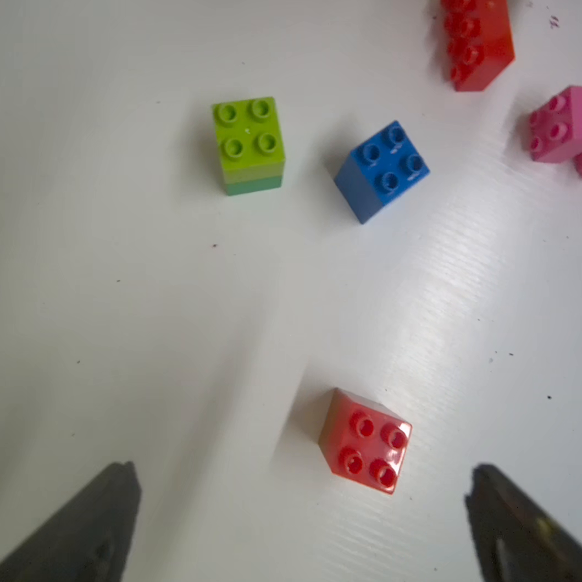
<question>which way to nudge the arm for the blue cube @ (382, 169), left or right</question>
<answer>right</answer>
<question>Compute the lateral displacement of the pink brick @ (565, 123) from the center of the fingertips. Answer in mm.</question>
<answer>157 right</answer>
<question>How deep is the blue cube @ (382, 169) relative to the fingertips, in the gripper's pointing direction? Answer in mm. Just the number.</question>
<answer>128</answer>
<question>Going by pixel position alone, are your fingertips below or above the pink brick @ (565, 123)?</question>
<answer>below</answer>
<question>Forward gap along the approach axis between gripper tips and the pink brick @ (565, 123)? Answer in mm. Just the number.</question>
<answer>169</answer>
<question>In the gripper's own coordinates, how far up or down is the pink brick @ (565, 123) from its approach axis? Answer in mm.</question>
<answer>64 up</answer>
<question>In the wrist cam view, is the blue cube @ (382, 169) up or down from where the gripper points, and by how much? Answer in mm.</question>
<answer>48 up</answer>
